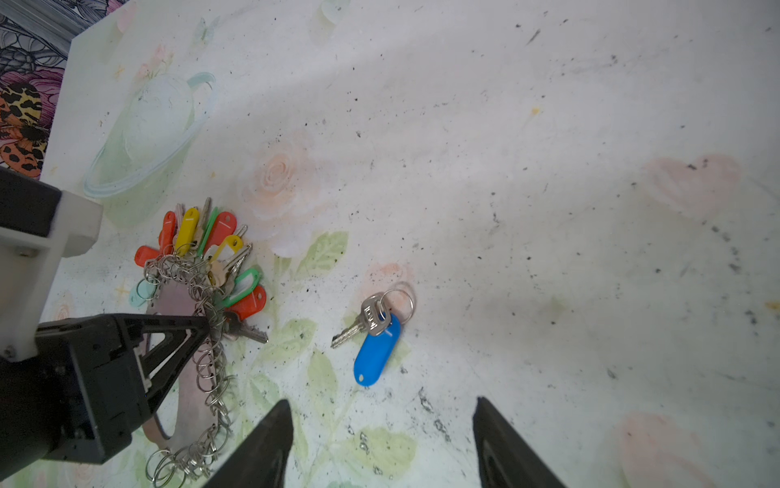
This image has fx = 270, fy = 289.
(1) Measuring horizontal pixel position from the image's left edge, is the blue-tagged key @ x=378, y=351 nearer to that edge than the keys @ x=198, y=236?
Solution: no
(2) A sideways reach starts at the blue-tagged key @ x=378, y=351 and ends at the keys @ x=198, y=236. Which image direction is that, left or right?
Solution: left
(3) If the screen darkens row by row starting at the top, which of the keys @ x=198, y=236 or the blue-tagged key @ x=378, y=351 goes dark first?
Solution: the keys
